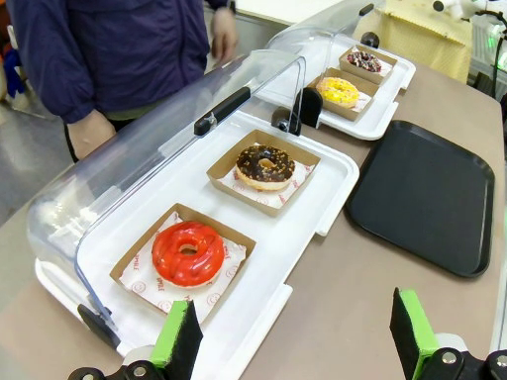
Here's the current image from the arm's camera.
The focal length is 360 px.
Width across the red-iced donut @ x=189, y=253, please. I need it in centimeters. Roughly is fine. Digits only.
9
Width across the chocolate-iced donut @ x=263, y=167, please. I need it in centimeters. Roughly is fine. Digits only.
9
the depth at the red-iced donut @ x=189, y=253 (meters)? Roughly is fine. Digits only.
0.44
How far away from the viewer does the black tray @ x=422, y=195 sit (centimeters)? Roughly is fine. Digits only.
60
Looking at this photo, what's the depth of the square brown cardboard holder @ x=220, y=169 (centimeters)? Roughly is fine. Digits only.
56
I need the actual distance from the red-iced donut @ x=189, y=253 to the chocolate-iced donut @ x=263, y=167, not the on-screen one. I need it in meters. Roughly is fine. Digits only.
0.19
